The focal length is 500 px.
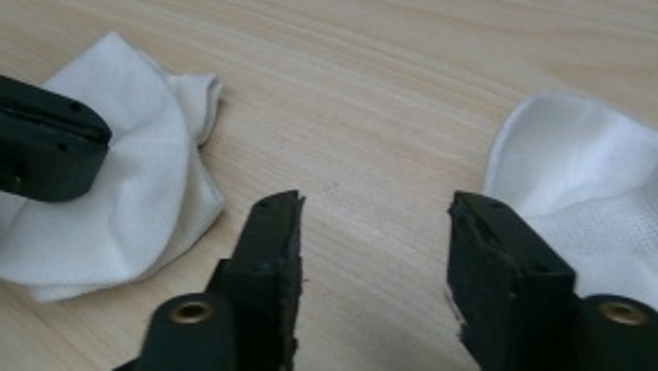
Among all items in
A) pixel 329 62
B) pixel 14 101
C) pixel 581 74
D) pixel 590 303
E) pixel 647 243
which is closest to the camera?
pixel 590 303

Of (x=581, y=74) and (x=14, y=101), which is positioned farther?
(x=581, y=74)

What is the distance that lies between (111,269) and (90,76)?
0.239 ft

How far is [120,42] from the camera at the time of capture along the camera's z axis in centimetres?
17.7

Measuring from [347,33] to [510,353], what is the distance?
157 mm

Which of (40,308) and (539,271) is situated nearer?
(539,271)

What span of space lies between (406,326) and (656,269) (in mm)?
61

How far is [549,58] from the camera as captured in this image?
179 millimetres

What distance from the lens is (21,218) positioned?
0.15 m

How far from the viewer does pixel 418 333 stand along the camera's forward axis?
131 mm

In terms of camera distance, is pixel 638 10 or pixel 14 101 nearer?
pixel 14 101

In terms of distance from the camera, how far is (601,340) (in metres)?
0.06

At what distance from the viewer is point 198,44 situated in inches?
8.29

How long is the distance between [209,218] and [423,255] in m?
0.07

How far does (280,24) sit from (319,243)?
0.11 meters

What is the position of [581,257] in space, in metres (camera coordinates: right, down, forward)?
(0.060, 0.017, 0.118)

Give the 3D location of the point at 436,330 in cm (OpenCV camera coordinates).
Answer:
(2.9, 3.9, 13.1)

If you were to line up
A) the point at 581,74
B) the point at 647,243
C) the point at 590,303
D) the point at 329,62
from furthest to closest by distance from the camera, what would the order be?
the point at 329,62
the point at 581,74
the point at 647,243
the point at 590,303

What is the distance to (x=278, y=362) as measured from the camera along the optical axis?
7.2cm

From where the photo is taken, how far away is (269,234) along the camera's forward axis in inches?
3.17

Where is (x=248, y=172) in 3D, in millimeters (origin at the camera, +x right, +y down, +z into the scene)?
(-27, -4, 169)

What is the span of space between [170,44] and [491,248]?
0.583 feet

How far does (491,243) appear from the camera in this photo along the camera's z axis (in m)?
0.08
